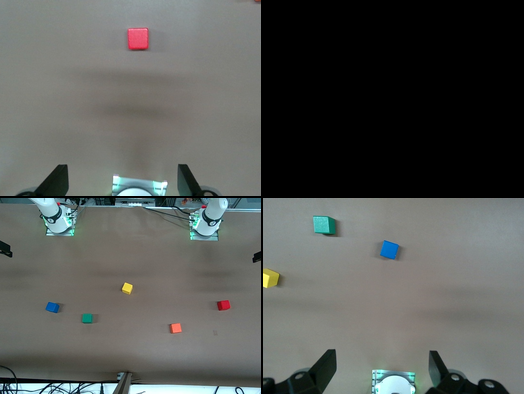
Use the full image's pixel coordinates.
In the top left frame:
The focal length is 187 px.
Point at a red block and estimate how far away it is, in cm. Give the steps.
Position in the image: (138, 38)
Opposite edges: (138, 28), (138, 50)
Span in pixels = 50 − 28 = 22 px
Physical span ≈ 5.2 cm
Depth = focal length × physical span / span in pixels = 187 × 5.2 / 22 = 44.2 cm
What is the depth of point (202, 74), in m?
0.525
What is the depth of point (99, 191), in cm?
69.3
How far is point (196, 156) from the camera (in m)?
0.622
